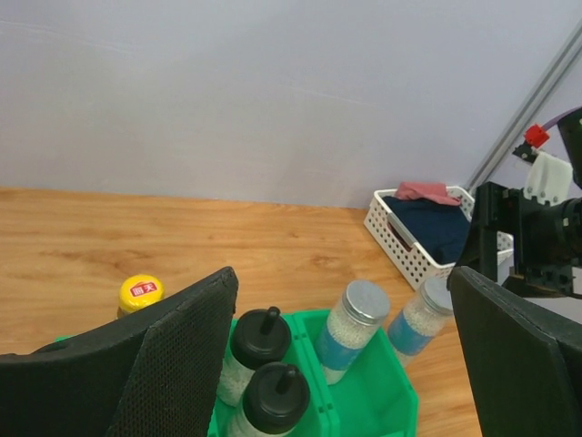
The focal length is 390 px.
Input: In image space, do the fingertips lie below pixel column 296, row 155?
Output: Yes.
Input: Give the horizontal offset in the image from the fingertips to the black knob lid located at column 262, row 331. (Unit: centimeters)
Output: I'd say 9.0 centimeters left.
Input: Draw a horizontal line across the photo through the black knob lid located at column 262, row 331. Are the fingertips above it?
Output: Yes.
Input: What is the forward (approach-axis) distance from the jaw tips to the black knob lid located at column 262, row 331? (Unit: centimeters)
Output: The black knob lid located at column 262, row 331: 9.1 centimeters.
